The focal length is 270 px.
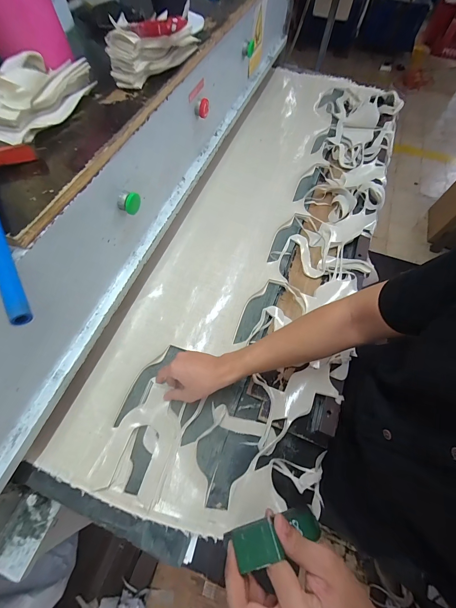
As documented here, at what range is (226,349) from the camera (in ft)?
1.90

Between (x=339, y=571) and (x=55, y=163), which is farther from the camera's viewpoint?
(x=55, y=163)

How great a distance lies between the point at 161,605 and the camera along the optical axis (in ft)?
3.86

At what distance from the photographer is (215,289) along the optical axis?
0.65m

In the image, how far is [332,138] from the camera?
2.870 ft

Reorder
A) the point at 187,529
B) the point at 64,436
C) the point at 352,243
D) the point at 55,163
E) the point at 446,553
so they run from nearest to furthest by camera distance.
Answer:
the point at 446,553, the point at 55,163, the point at 187,529, the point at 64,436, the point at 352,243

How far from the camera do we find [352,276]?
62.8cm

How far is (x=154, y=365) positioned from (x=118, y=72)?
21.36 inches

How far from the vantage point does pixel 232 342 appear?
58.3 centimetres

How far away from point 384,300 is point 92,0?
0.92m

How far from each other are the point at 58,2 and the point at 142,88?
1.266ft

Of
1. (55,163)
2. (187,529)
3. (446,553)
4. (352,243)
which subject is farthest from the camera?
(352,243)

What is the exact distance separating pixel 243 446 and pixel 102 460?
25.4 cm

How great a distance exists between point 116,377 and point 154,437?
0.14 meters

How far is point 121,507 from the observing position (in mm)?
459

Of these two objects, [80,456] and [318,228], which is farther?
[318,228]

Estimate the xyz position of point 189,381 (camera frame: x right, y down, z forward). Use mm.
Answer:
(-68, 134, 482)

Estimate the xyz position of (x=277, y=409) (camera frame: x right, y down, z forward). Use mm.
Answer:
(94, 202, 538)

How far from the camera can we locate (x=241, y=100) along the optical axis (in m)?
0.83

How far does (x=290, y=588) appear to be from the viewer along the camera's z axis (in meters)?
0.24

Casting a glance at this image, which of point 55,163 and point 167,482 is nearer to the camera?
point 55,163

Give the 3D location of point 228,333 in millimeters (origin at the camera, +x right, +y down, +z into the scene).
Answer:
(0, 61, 595)

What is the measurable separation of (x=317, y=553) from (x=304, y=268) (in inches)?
21.34
